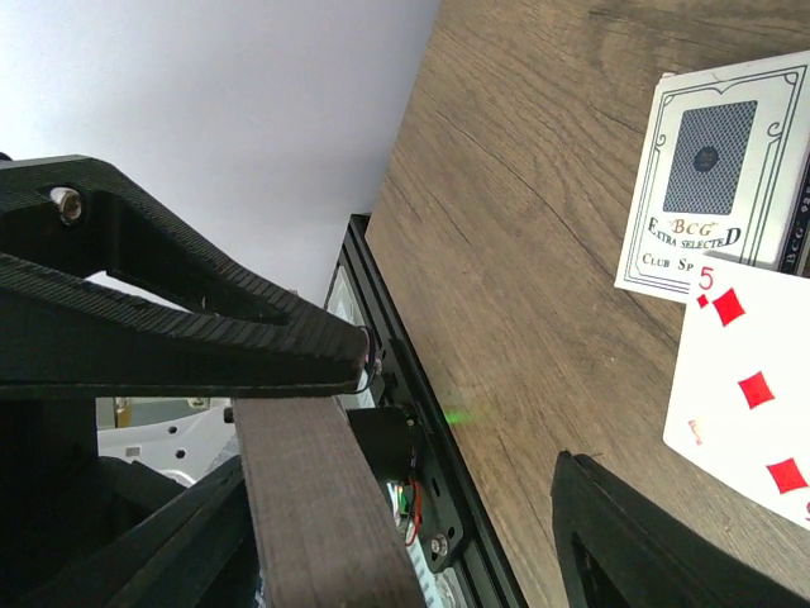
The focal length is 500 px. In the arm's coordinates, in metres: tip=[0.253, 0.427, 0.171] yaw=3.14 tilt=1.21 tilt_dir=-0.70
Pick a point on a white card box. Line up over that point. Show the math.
White card box: pixel (724, 177)
Where the gripper would land: right of the image
Error right in the image: about -0.009 m
Error up in the image: about 0.098 m
Image right, in the arm's axes = (cos(yaw), sin(yaw)) = (cos(3.14), sin(3.14)) = (-1.000, 0.002)
Image up, in the arm's axes = (-sin(yaw), cos(yaw)) = (-0.002, -1.000)
Move = error right * image right + error up * image up = -0.009 * (-1.000, 0.002) + 0.098 * (-0.002, -1.000) = (0.009, -0.098) m
Target = tip + move = (0.253, 0.427) + (0.009, -0.098) = (0.262, 0.329) m
Distance to move = sqrt(0.009^2 + (-0.098)^2) = 0.098 m
Lined up to begin with (within 0.02 m)? 0.098 >= 0.02, so no
